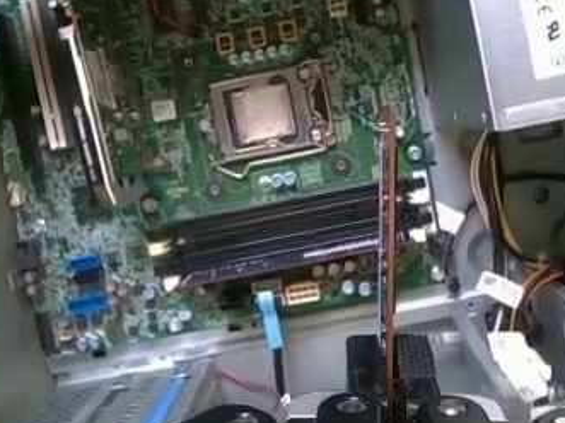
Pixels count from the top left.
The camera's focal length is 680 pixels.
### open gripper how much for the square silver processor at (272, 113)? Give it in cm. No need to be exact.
7 cm

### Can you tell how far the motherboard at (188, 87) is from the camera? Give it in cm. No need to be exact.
39 cm

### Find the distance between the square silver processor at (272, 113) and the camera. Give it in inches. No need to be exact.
15 in

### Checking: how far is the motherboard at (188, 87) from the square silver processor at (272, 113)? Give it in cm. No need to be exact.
5 cm

